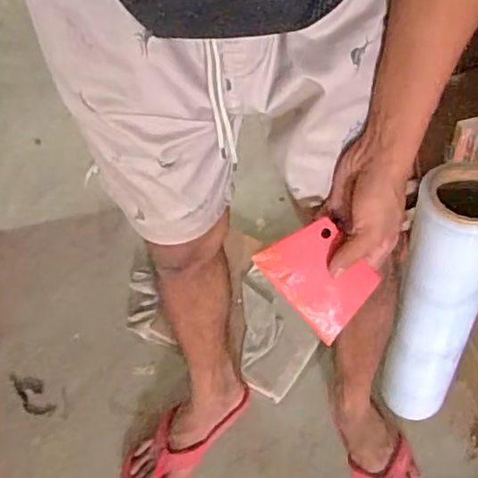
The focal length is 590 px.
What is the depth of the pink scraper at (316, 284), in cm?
56.6
